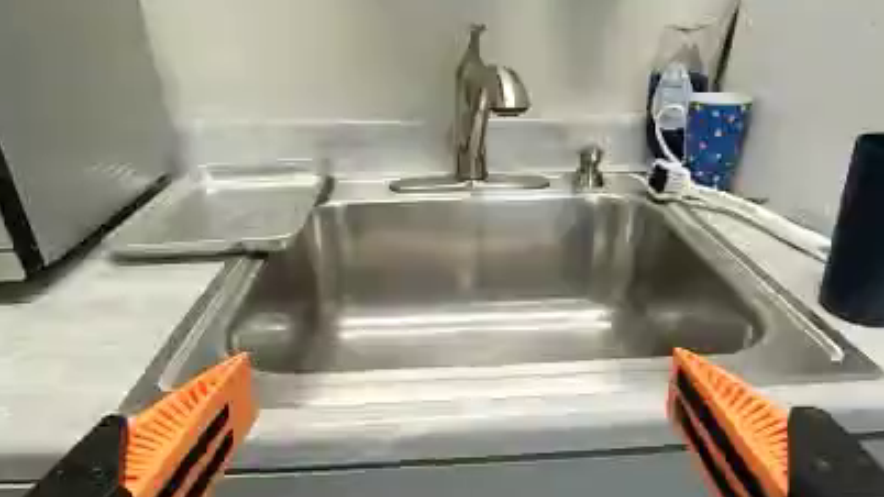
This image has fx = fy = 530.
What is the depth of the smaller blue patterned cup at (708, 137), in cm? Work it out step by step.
True size ~ 7.8 cm
Opposite edges: (686, 134), (741, 143)
Size in pixels = sqrt((741 - 686)**2 + (143 - 134)**2) = 56 px
Depth = focal length * true size / size in pixels = 530 * 7.8 / 56 = 73.8 cm
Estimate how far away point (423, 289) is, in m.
0.86
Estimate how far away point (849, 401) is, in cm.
42.2
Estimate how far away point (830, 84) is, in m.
0.62
